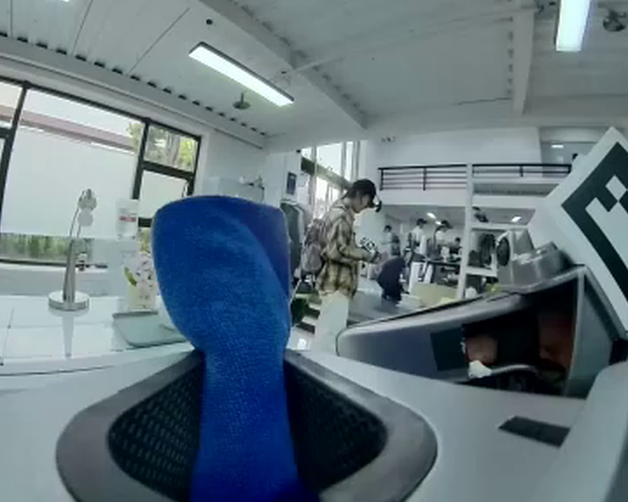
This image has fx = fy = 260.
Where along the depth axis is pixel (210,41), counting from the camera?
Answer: 75.1 in.
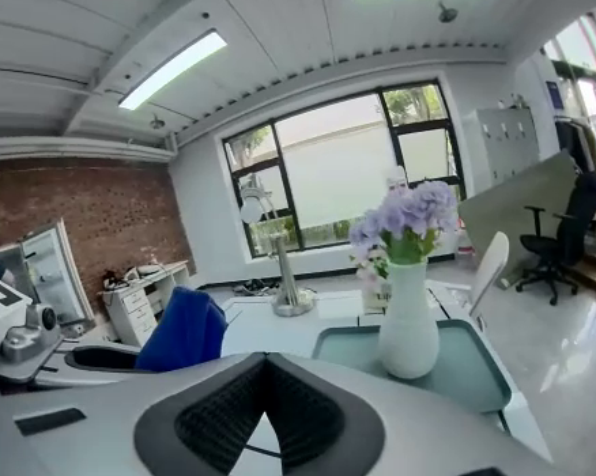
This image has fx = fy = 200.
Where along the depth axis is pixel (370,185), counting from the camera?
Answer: 118.6 in.
